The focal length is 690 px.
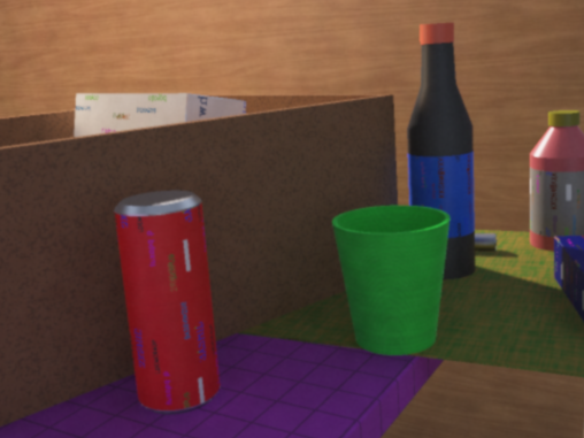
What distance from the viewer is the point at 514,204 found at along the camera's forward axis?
1.112 m

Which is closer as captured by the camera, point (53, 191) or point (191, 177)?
point (53, 191)

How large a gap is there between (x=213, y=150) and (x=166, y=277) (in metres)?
0.132

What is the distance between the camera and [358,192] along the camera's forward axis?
0.619 meters

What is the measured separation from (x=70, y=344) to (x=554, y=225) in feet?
1.558

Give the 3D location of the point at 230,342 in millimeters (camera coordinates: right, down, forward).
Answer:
(-48, 95, 537)

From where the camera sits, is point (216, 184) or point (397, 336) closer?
point (397, 336)

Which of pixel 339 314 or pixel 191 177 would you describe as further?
pixel 339 314

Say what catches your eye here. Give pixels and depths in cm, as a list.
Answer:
- can (168, 300): 41.3 cm
- bottle (443, 148): 60.5 cm

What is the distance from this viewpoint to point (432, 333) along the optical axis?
19.51 inches

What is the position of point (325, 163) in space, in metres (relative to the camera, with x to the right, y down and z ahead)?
(0.029, -0.047, 0.588)

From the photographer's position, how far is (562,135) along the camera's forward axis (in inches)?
26.52

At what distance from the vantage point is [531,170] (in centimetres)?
69.9

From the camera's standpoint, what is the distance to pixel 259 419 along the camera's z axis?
1.383 feet

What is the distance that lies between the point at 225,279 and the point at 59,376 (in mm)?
140

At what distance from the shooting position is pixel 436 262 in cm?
47.3

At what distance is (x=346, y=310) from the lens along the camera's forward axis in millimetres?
577

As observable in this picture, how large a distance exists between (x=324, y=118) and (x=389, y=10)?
2.094 ft
